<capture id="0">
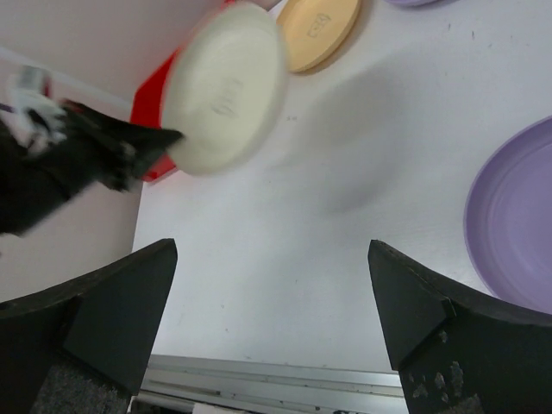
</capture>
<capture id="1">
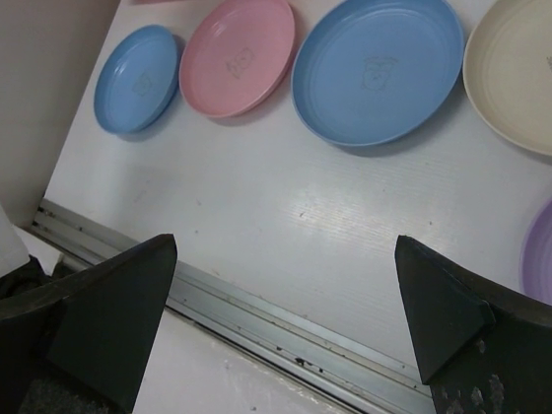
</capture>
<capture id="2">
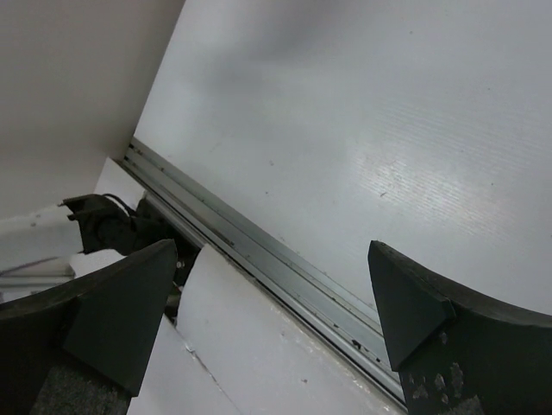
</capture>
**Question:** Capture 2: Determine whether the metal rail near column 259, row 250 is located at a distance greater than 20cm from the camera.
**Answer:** Yes

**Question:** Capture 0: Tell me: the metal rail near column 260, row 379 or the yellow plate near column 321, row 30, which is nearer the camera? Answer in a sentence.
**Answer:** In the comparison between the metal rail near column 260, row 379 and the yellow plate near column 321, row 30, the closer to the camera is the metal rail.

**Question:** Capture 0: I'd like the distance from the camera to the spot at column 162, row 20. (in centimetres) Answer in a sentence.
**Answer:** The range from the camera to the spot at column 162, row 20 is 78.1cm.

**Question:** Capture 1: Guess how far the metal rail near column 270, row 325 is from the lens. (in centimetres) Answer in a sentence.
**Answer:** Relative to the camera, the metal rail near column 270, row 325 sits at a depth of 45.3cm.

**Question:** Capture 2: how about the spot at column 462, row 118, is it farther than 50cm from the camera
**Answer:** No

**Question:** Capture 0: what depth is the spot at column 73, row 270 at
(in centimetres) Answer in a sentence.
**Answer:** The camera is separated from the spot at column 73, row 270 by 80.7cm.

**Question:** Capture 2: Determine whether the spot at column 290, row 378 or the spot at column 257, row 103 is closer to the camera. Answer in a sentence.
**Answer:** Weighing the spot at column 290, row 378 against the spot at column 257, row 103 for camera distance, the nearer is the spot at column 290, row 378.

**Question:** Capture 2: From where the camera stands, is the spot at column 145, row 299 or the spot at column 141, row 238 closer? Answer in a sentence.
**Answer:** Out of the spot at column 145, row 299 and the spot at column 141, row 238, closest to the camera is the spot at column 145, row 299.

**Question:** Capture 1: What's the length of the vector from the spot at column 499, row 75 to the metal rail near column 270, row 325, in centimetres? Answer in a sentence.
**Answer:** The distance from the spot at column 499, row 75 to the metal rail near column 270, row 325 is 36.3cm.

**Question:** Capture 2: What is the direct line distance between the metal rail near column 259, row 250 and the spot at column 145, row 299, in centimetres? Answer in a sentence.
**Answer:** The estimated distance from the spot at column 145, row 299 to the metal rail near column 259, row 250 is 34.1cm.

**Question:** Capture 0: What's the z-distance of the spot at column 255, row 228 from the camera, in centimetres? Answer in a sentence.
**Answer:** The spot at column 255, row 228 is at a depth of 56.1cm.

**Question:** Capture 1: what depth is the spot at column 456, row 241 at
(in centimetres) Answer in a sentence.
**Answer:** Relative to the camera, the spot at column 456, row 241 sits at a depth of 35.8cm.

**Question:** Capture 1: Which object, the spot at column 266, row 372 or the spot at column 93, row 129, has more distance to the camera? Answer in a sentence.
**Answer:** Of the pair the spot at column 266, row 372 and the spot at column 93, row 129, the one farther out is the spot at column 93, row 129.

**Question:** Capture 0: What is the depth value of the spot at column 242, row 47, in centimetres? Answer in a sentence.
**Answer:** From where the picture was taken, the spot at column 242, row 47 is about 37.2cm away.

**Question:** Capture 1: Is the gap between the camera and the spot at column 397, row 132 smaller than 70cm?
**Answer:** Yes

